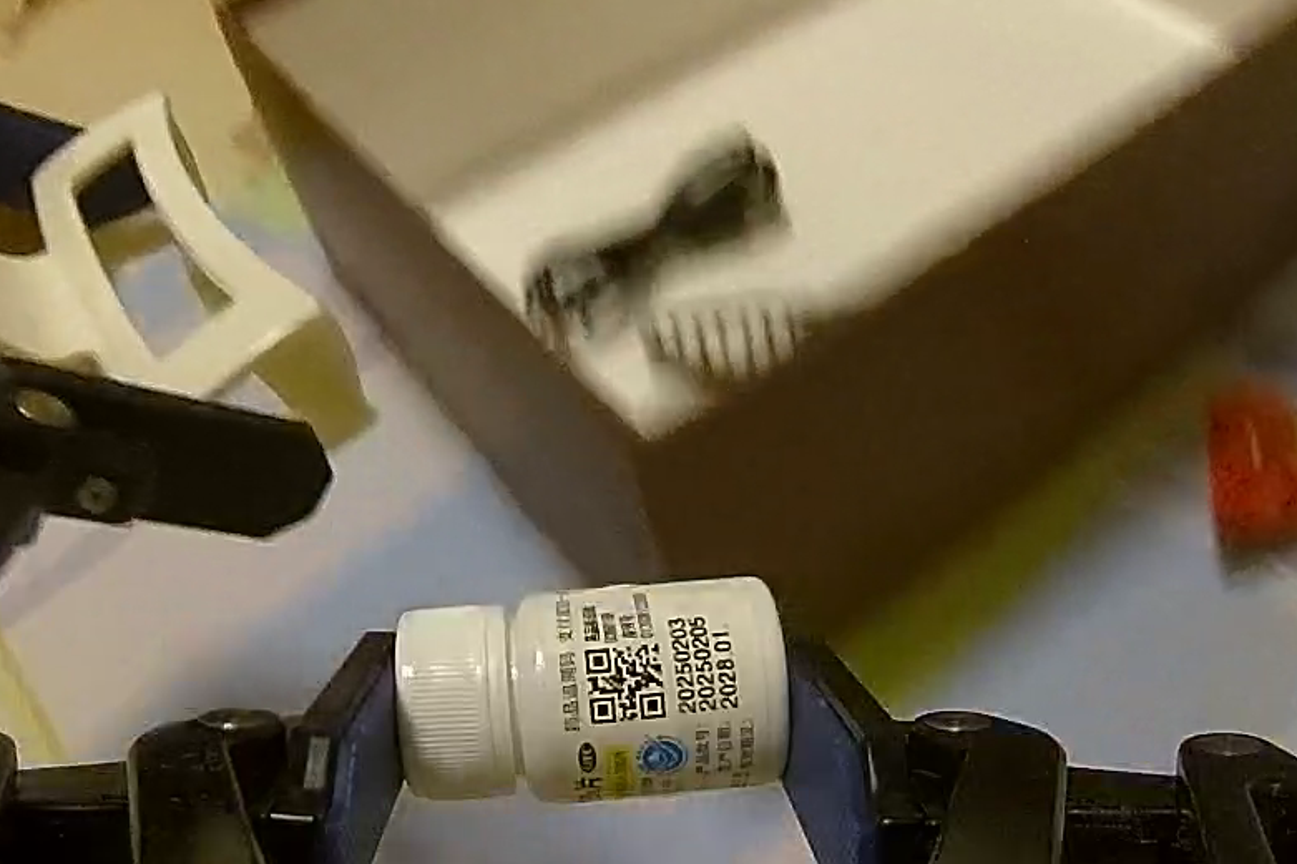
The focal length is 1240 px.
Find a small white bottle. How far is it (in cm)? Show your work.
Pixel: (610, 692)
Edges: (581, 591), (603, 799)
Size in the image = √((603 − 581)² + (799 − 591)²) = 209 px
True size ≈ 2.2 cm
Depth = focal length × true size ÷ size in the image = 1240 × 2.2 ÷ 209 = 13.1 cm
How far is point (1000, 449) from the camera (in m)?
0.290
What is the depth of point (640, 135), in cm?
45.3
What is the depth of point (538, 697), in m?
0.123
